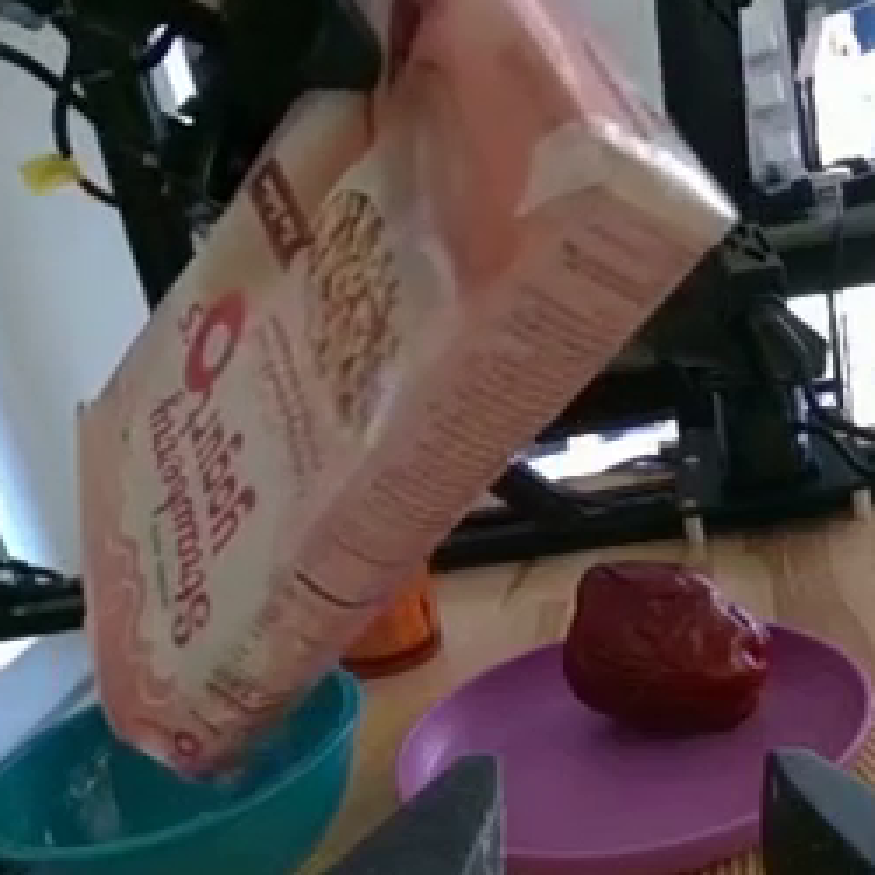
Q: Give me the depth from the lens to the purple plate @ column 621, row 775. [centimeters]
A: 47.0 centimeters
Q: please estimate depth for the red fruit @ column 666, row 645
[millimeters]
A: 460 millimeters
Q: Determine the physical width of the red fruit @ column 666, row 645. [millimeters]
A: 83 millimeters
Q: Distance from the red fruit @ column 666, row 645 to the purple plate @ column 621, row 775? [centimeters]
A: 5.7 centimeters
